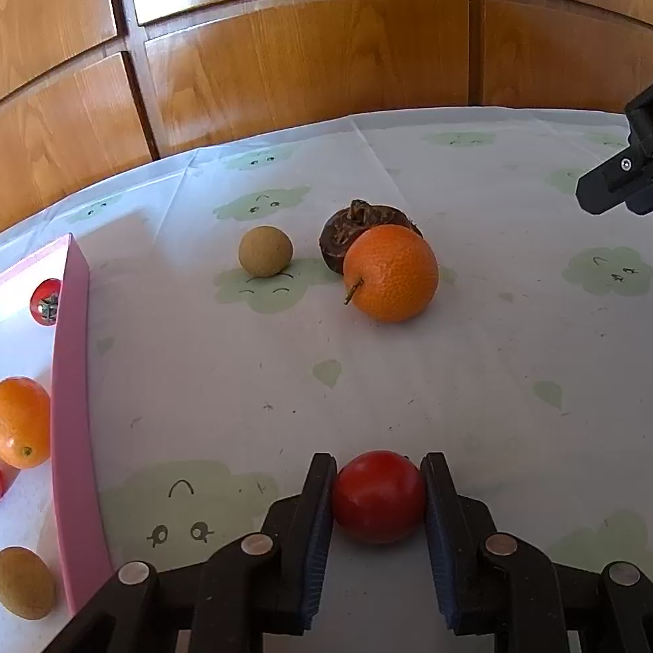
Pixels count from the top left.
Reading the image from its top edge downward, does the tomato at <378, 494> come before the orange at <388, 268>?
no
Would an on-camera flash light the tan ball at <266, 250> less strongly than the tomato at <378, 494>?
yes
After turning the picture upside down, would the tomato at <378, 494> end up nearer the bottom edge than the tan ball at <266, 250>?
no
Listing them left to right as the camera sees them, which should I name first, the tan ball at <266, 250> or the tomato at <378, 494>?
the tan ball
Seen from the camera, is the motion left or right when the hand shifts sideways from where the orange at <388, 268> is to where the tan ball at <266, 250> is?
left
